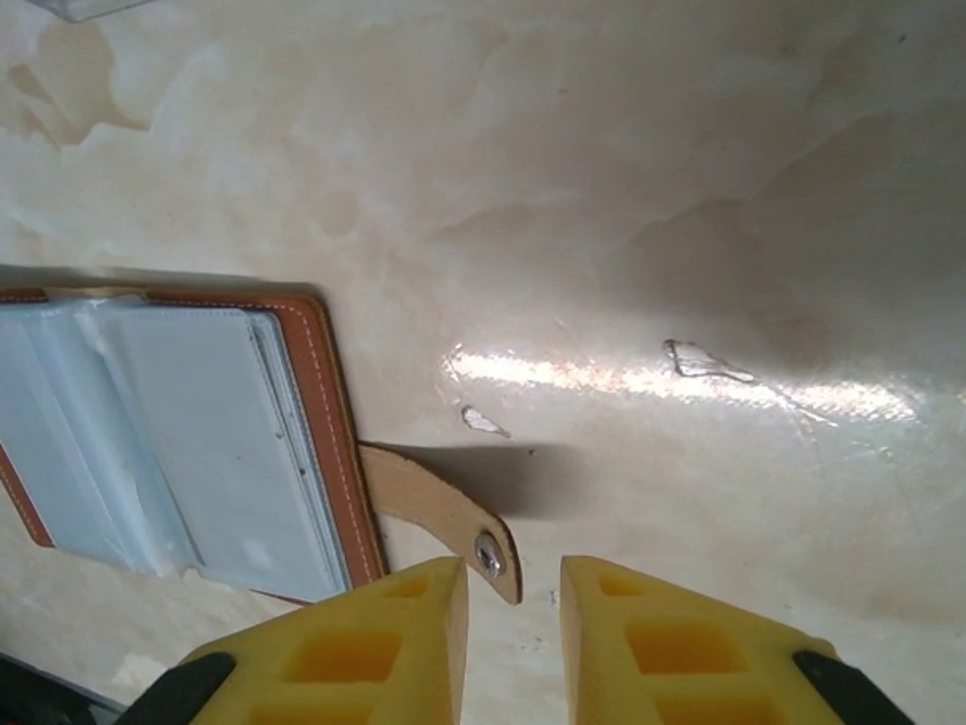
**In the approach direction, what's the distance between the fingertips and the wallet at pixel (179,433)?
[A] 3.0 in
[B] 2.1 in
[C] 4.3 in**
A

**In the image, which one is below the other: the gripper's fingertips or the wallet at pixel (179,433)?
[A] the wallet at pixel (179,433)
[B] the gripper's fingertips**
B

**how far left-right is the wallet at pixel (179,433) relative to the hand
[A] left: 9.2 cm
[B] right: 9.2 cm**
A

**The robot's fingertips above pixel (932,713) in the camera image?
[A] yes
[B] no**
A

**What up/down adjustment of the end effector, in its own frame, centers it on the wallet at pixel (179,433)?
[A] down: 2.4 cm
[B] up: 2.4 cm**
A

